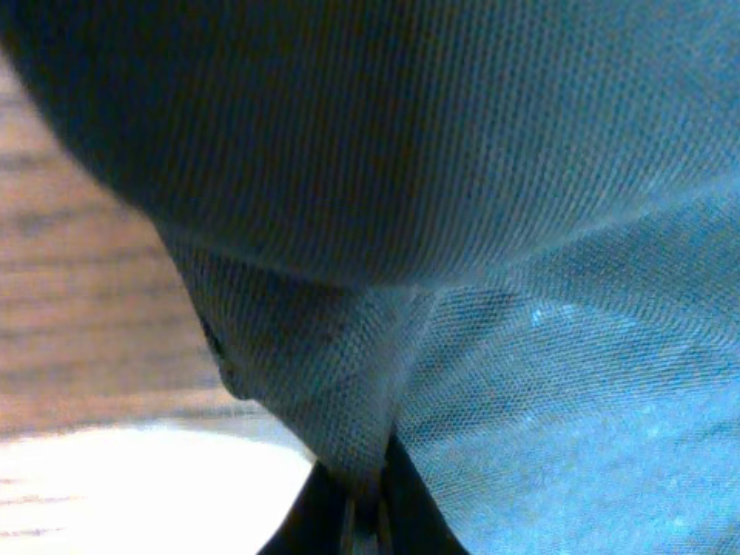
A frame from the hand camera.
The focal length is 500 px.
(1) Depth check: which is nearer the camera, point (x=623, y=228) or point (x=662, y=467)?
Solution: Point (x=623, y=228)
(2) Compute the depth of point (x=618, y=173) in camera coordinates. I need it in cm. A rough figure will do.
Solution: 7 cm
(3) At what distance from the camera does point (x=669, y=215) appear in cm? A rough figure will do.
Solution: 8 cm
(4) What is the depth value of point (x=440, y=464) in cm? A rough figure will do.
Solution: 10 cm
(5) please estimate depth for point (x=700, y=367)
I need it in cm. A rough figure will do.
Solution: 10 cm
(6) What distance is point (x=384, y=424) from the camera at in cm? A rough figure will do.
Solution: 8 cm
